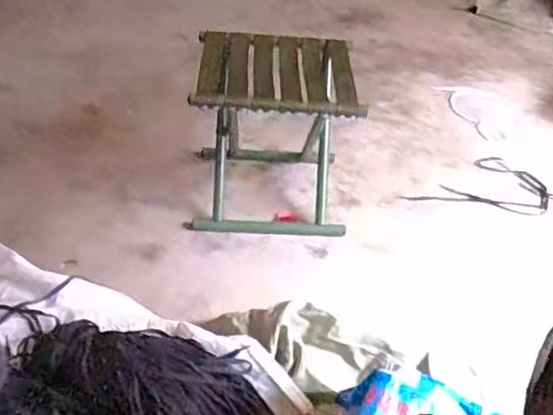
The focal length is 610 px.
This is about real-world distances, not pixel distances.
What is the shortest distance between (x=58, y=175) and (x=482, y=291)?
1.00 meters

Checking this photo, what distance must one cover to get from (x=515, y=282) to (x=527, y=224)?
0.21 m

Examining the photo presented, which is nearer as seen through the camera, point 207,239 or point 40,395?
point 40,395

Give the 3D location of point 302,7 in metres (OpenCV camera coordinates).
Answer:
(0.094, -0.729, 2.233)

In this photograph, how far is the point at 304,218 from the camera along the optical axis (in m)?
1.26

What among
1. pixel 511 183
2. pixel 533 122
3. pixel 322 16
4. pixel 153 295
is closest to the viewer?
pixel 153 295

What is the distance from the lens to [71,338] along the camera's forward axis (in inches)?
36.97

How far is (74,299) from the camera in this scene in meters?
1.03

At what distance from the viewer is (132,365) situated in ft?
2.80

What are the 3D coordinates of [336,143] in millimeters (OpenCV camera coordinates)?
(147, -157, 1492)

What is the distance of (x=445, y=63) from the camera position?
6.337 ft

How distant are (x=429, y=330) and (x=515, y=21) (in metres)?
1.60

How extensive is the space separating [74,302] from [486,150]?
3.391 feet

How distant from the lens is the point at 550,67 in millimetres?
1812

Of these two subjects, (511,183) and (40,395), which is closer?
(40,395)

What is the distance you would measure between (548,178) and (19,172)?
1243 mm

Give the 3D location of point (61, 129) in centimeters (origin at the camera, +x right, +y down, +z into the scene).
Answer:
(-53.5, -19.3, 153.3)

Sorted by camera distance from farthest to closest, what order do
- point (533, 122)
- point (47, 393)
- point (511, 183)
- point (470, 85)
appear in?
1. point (470, 85)
2. point (533, 122)
3. point (511, 183)
4. point (47, 393)

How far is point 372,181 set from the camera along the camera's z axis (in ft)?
4.61

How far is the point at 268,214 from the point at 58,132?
619 millimetres

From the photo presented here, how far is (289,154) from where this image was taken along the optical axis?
4.830 feet

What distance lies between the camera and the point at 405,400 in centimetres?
72.9

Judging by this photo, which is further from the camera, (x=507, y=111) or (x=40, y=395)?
(x=507, y=111)
